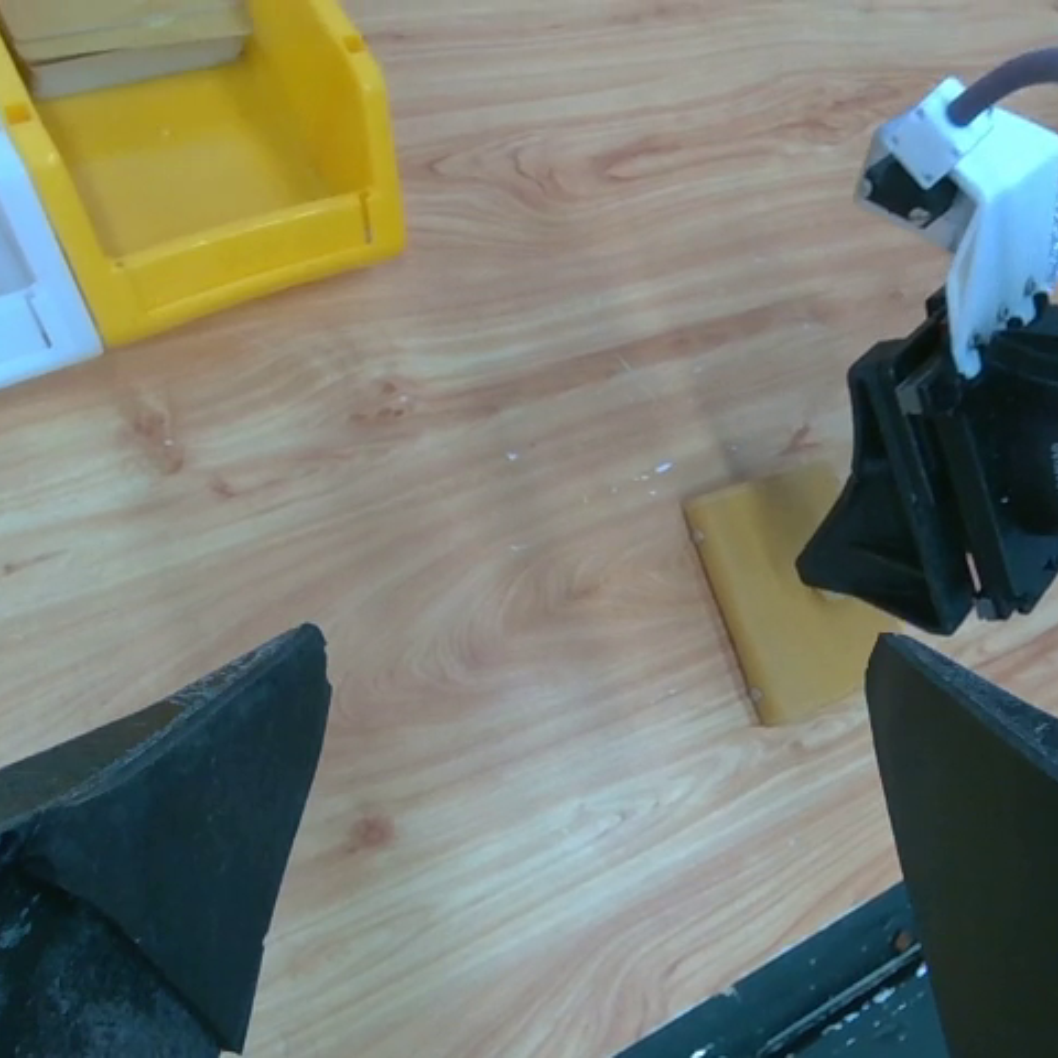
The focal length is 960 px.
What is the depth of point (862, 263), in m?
0.503
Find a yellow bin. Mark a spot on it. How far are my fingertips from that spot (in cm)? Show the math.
Where the fingertips would meet: pixel (596, 650), depth ≈ 14.9 cm
Yellow bin: pixel (214, 177), depth ≈ 39.1 cm
Ahead = object depth − fingertip depth = 39.1 − 14.9 = 24.2 cm
Right of the fingertips ≈ -16.0 cm
Down from the fingertips ≈ -16.6 cm
Distance = √(ahead² + right² + down²) = √(24.2² + (-16.0)² + (-16.6)²) = 33.4 cm
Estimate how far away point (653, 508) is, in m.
0.425
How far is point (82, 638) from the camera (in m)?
0.335
